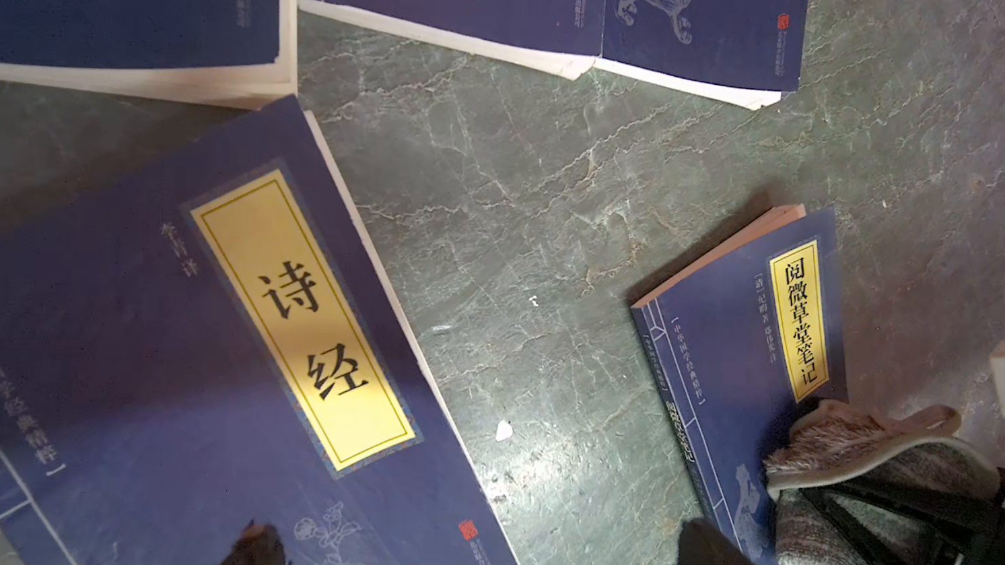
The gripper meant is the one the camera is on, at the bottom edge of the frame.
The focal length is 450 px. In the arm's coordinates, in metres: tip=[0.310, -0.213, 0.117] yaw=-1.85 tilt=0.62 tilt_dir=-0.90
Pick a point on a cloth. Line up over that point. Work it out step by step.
Cloth: pixel (841, 543)
Where the gripper would land: (410, 450)
Offset right in the picture ≈ 0.241 m
Offset up in the picture ≈ -0.080 m
Picture right, in the arm's axes = (cos(yaw), sin(yaw)) = (cos(-1.85), sin(-1.85)) = (-0.276, -0.961)
Picture up, in the arm's axes = (-sin(yaw), cos(yaw)) = (0.961, -0.276)
Move = offset right * picture right + offset up * picture up = 0.241 * (-0.276, -0.961) + (-0.080) * (0.961, -0.276) = (-0.143, -0.210) m
New position = tip + move = (0.310, -0.213) + (-0.143, -0.210) = (0.167, -0.423) m
Distance to move = sqrt((-0.143)^2 + (-0.210)^2) = 0.254 m
Lined up to begin with (within 0.02 m)? 0.254 >= 0.02, so no
